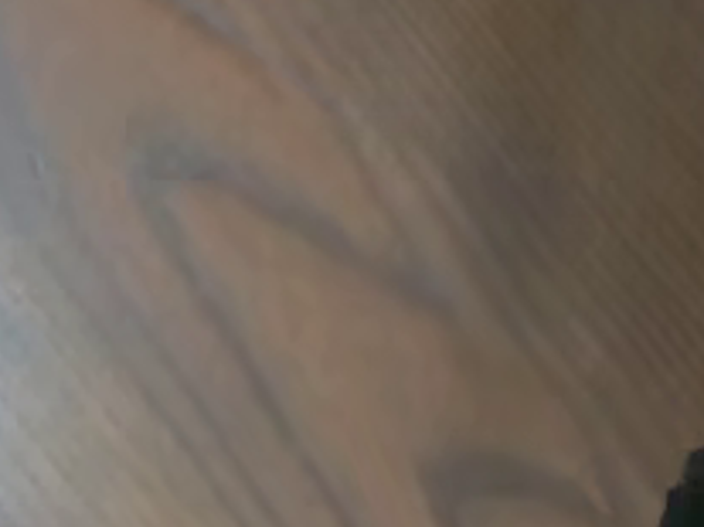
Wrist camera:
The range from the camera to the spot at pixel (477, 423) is 14.8 in.
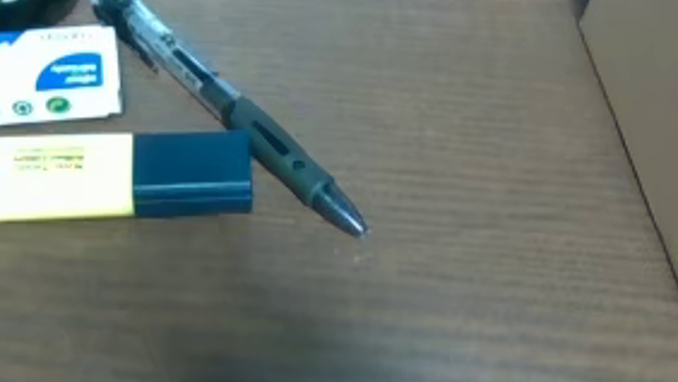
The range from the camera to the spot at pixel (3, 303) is 7.8 in.
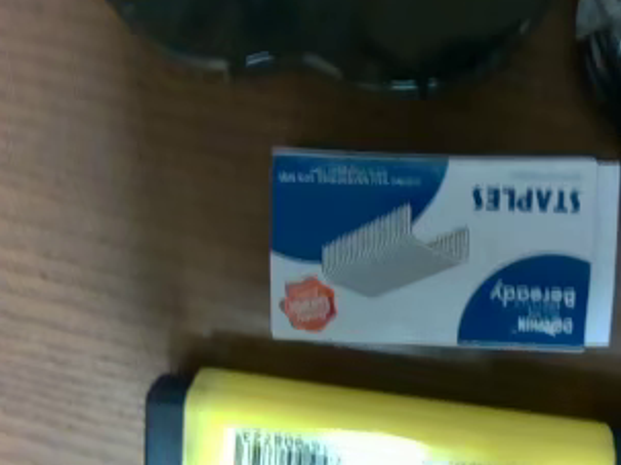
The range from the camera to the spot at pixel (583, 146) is 4.4 in.
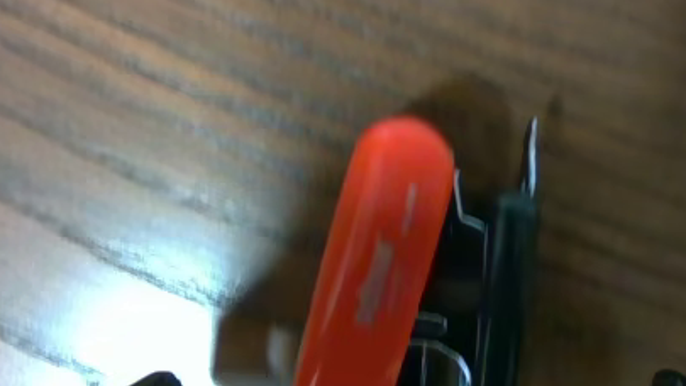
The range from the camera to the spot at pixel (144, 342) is 4.4 in.
